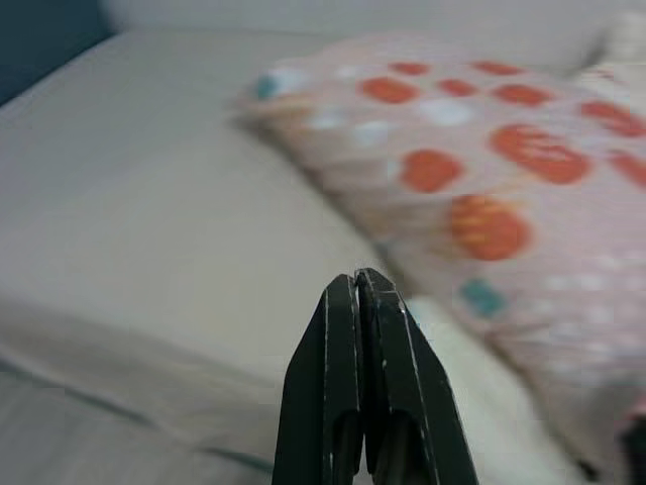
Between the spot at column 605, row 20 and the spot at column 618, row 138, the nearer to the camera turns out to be the spot at column 618, row 138.
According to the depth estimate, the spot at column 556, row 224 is 339 millimeters from the camera.
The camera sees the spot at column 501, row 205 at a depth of 359 millimeters.
